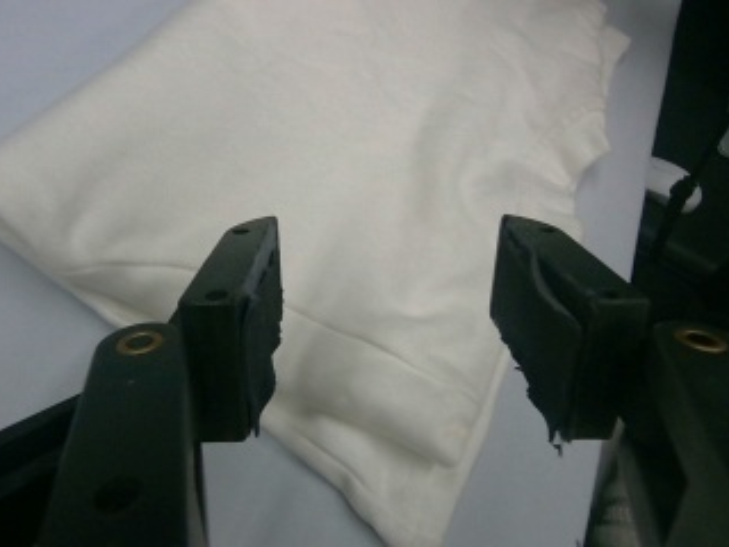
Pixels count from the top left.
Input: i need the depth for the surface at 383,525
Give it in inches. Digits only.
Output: 5.7
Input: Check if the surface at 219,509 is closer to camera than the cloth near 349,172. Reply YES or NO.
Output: YES
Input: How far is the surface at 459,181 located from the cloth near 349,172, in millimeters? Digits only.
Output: 48
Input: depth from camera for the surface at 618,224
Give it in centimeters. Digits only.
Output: 23.1
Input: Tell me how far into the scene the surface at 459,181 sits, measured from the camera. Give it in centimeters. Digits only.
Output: 20.6
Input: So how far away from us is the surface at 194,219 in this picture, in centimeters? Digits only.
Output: 16.0
